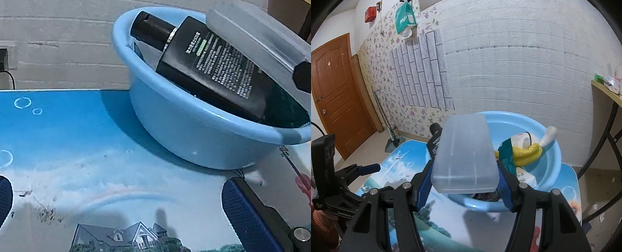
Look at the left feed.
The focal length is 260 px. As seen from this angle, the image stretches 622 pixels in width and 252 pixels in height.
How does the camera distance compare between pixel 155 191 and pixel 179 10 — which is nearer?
pixel 155 191

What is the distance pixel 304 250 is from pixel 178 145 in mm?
178

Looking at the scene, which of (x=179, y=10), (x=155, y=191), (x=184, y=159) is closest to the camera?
(x=155, y=191)

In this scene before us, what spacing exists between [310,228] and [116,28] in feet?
1.01

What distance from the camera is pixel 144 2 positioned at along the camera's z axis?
2.235ft

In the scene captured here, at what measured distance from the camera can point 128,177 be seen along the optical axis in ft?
0.76

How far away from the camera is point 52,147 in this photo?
230 mm

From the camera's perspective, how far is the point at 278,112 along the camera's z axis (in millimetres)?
246

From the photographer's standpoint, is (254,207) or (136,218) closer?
(254,207)

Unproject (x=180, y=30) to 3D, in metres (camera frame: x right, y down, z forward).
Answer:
(0.021, -0.072, 0.186)

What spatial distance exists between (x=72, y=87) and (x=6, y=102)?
0.60 meters

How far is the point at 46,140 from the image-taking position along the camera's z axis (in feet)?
0.77

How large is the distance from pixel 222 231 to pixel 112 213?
10.1 centimetres

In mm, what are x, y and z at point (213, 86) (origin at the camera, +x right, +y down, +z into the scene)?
(42, -28, 181)

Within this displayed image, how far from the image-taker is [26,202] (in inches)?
7.18

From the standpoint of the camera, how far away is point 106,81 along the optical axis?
85.7cm

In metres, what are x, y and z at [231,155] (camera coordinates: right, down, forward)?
(0.070, 0.028, 0.229)

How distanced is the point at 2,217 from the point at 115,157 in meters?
0.16

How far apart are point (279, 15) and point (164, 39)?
86.9cm

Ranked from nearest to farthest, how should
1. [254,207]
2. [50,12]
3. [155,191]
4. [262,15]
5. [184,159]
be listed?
[254,207] → [262,15] → [155,191] → [184,159] → [50,12]

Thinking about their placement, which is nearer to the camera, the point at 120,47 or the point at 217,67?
the point at 217,67

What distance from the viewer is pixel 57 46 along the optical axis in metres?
0.71

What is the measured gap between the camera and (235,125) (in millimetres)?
172
